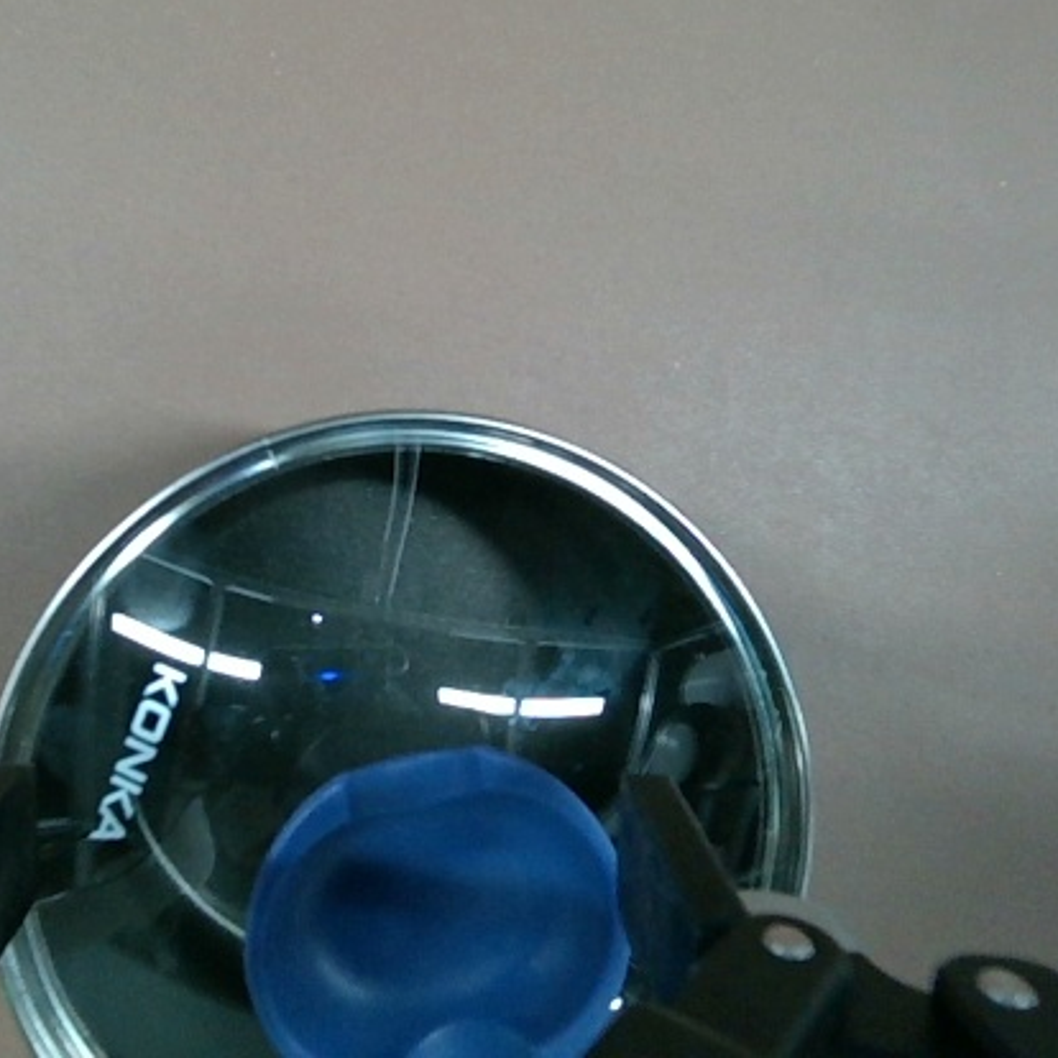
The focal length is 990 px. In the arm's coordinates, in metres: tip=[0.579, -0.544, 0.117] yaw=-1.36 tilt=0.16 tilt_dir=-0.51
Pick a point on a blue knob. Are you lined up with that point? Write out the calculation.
Blue knob: pixel (448, 903)
Going straight down, the gripper lands at: (329, 830)
Offset right in the picture ≈ 0.018 m
Offset up in the picture ≈ -0.009 m
Picture right, in the arm's axes = (cos(yaw), sin(yaw)) = (cos(-1.36), sin(-1.36)) = (0.209, -0.978)
Picture up, in the arm's axes = (-sin(yaw), cos(yaw)) = (0.978, 0.209)
Move = offset right × picture right + offset up × picture up = 0.018 × (0.209, -0.978) + (-0.009) × (0.978, 0.209) = (-0.005, -0.019) m
Goal = tip + move = (0.579, -0.544) + (-0.005, -0.019) = (0.574, -0.563) m
Length of the move = √((-0.005)² + (-0.019)²) = 0.01965 m
Lined up (within 0.02 m)? 0.01965 < 0.02, so yes
